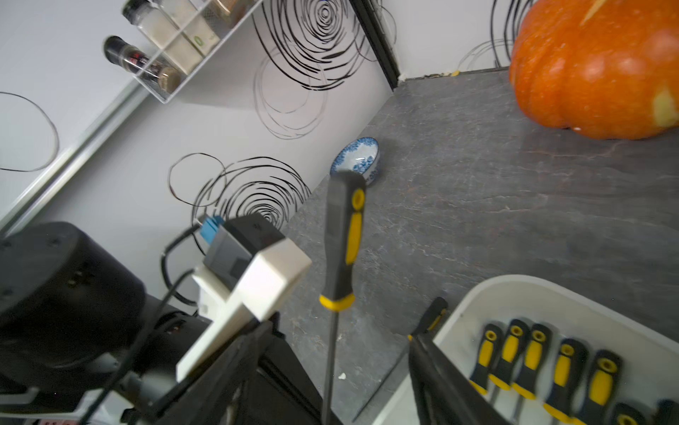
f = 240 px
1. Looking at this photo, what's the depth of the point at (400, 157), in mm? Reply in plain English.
From the viewpoint of this photo, the point at (400, 157) is 498 mm away.
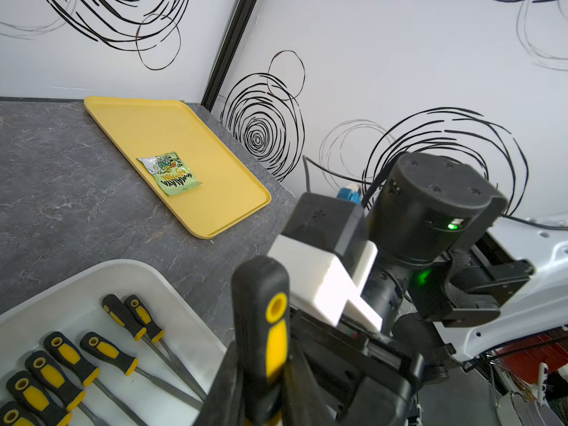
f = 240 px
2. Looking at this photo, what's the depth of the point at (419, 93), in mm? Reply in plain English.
From the viewpoint of this photo, the point at (419, 93) is 577 mm away.
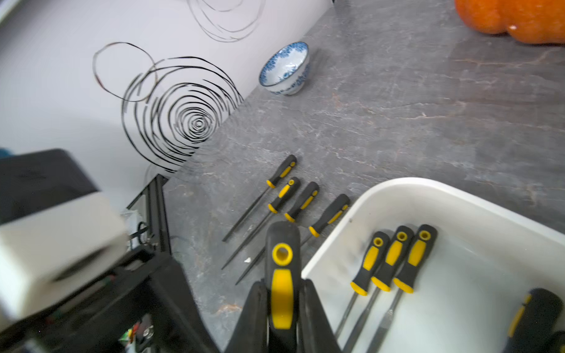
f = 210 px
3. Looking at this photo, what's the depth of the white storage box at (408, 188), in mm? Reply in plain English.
From the viewpoint of this photo, the white storage box at (408, 188) is 184 mm away.
